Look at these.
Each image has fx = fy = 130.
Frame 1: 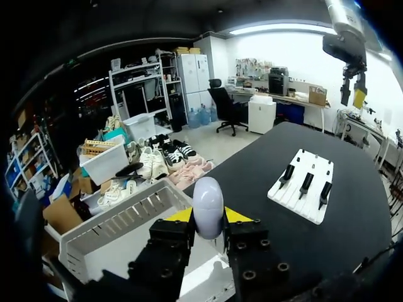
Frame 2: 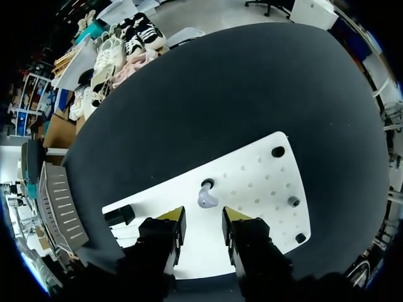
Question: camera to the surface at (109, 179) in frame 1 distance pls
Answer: 0.79 m

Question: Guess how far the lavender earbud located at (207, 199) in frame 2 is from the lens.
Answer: 0.11 m

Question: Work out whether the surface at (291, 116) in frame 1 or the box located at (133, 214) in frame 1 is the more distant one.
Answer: The surface at (291, 116) in frame 1

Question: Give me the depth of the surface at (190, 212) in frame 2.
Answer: 0.14 m

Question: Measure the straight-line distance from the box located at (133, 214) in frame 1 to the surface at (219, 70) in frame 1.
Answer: 4.00 m

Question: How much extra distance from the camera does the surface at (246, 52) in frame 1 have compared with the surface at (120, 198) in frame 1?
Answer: 2.13 m

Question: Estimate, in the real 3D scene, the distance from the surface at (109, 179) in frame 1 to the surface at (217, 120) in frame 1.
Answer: 2.99 m

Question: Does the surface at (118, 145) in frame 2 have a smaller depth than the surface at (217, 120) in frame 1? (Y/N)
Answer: Y

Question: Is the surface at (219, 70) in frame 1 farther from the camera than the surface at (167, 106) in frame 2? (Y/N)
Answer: Y

